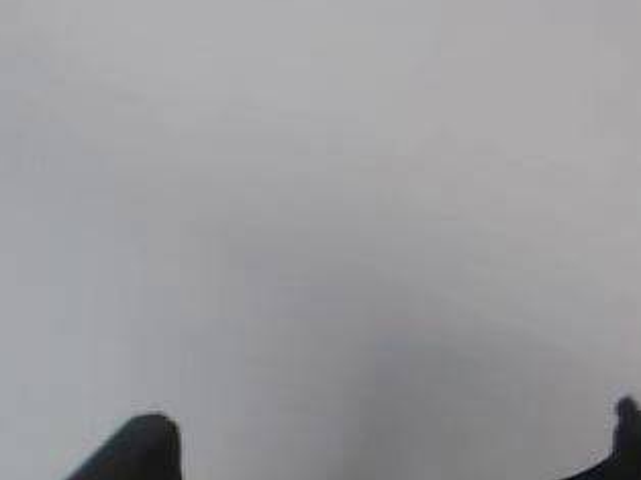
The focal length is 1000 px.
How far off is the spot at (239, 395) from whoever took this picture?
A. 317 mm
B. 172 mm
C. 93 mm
A
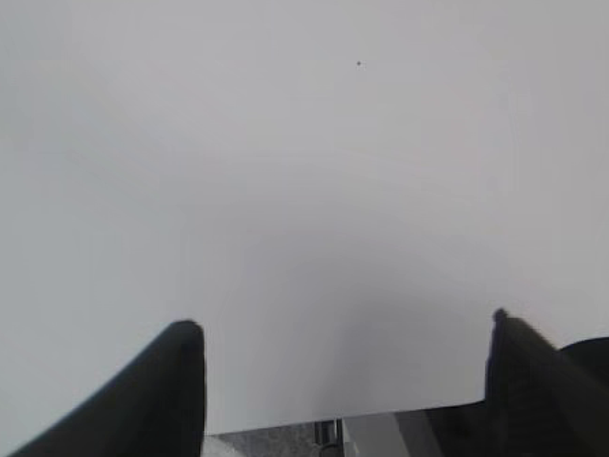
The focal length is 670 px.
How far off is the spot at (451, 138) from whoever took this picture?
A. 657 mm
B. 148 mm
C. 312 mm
C
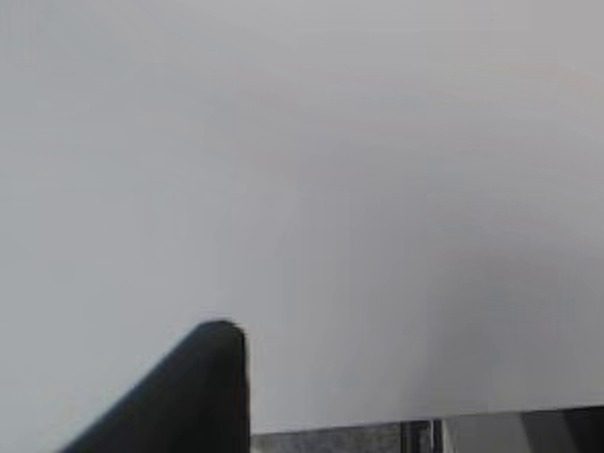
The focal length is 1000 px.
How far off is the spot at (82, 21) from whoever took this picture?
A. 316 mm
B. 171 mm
A
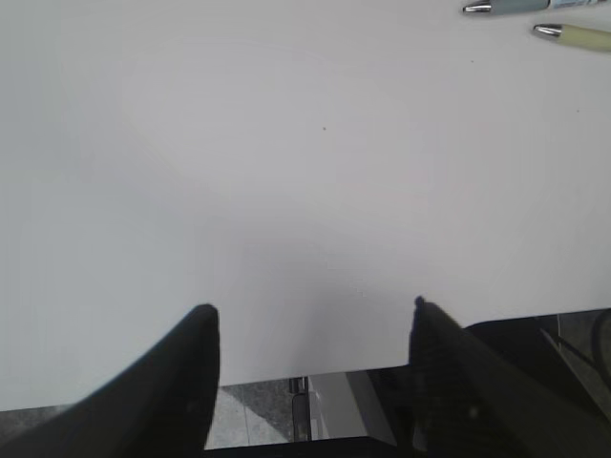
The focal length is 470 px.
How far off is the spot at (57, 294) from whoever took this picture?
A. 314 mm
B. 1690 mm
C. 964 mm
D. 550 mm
A
